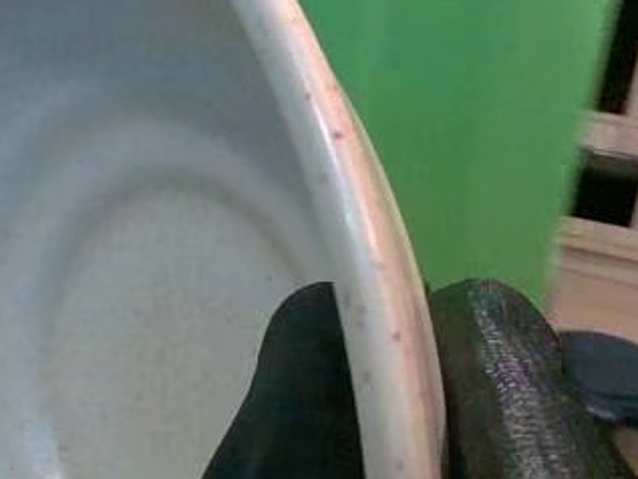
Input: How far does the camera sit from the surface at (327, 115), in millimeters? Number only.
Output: 61
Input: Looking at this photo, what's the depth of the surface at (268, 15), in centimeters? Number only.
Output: 6.3
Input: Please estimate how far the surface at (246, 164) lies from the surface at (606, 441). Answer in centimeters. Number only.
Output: 6.6
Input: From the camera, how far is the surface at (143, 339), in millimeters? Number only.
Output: 137
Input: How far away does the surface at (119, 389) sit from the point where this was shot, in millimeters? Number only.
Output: 142
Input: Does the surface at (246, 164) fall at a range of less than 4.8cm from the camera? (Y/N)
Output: N
